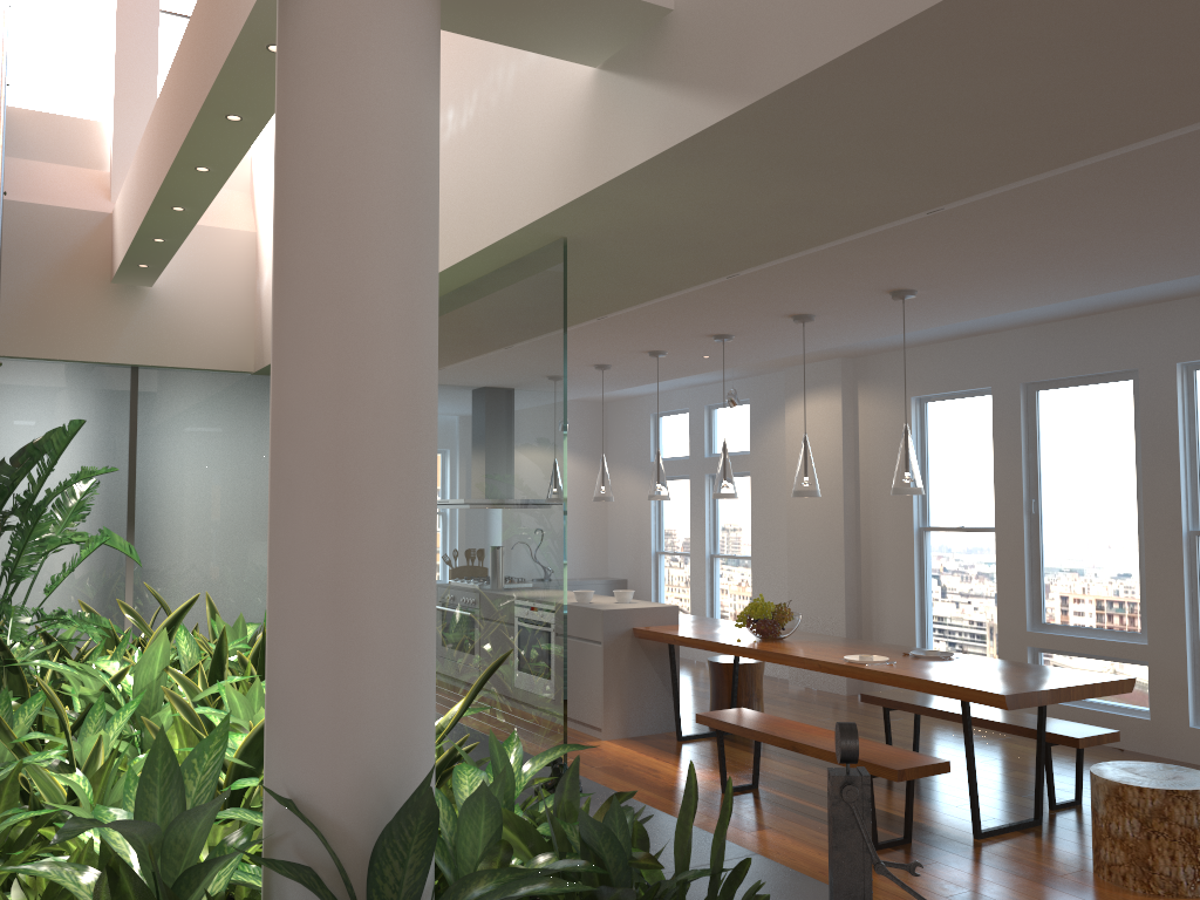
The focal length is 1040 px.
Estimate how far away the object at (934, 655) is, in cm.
540.6
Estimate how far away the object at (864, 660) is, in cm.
523.5
